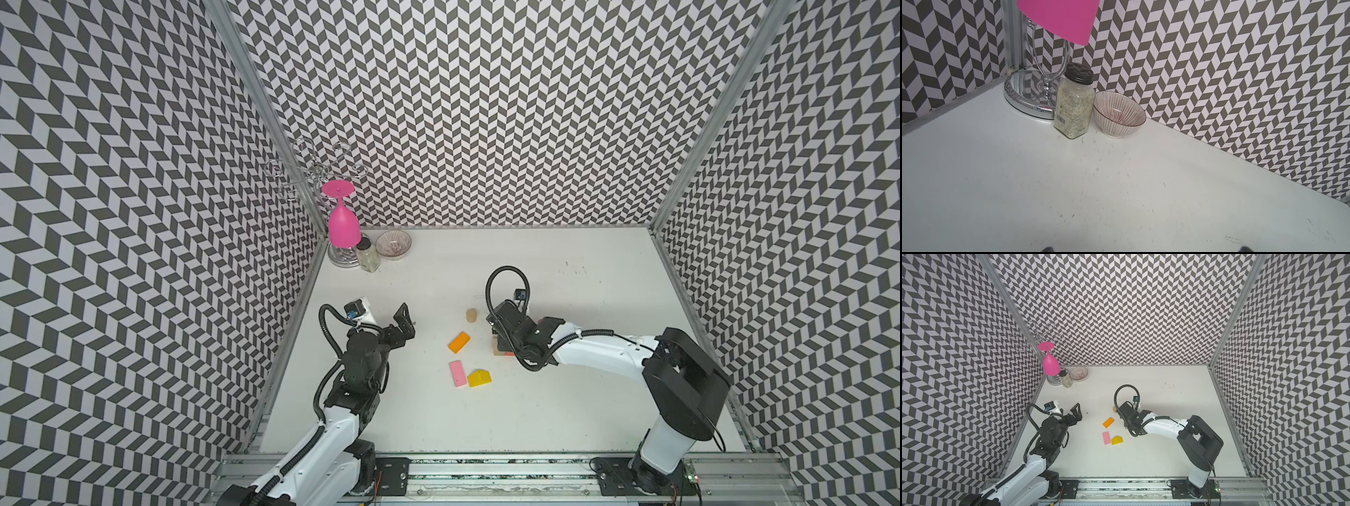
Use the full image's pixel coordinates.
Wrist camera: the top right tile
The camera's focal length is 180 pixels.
[request] What width must the gripper clear to close on the spice jar at 1073,107? Round it. Say it as you would aloud.
[reply] Six centimetres.
[request] Could you figure out which of the striped bowl at 1120,111 and the table at 975,186 is farther away?
[reply] The striped bowl.
[request] In three-dimensional space, how far apart are the spice jar at 1073,107 and the striped bowl at 1120,111? Round it. Say it as you would aloud.
[reply] Fourteen centimetres.
[request] depth check: the pink lamp at 1059,6 vs the spice jar at 1073,107, which is farther
[reply] The spice jar.
[request] The pink lamp at 1059,6 and the table at 975,186: distance? Round it. Say it as you would aloud.
[reply] Twenty-two centimetres.
